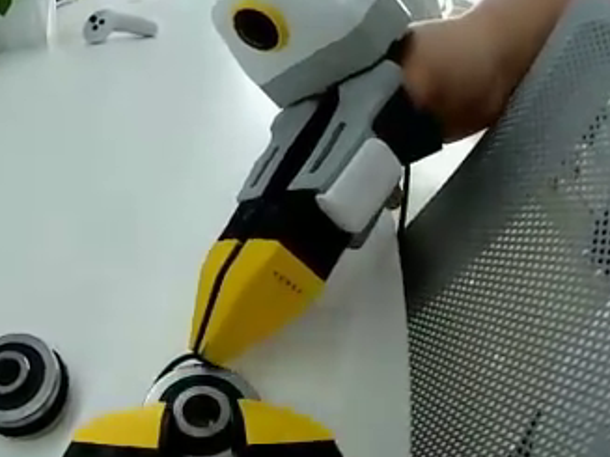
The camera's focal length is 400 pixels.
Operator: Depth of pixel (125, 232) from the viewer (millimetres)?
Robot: Approx. 206 millimetres
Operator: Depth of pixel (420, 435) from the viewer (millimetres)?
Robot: Approx. 168 millimetres
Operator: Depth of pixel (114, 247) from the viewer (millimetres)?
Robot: Approx. 196 millimetres
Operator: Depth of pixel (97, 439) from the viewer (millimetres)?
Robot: Approx. 78 millimetres
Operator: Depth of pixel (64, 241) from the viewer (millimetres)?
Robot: Approx. 192 millimetres
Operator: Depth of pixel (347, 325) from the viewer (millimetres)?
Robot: Approx. 182 millimetres
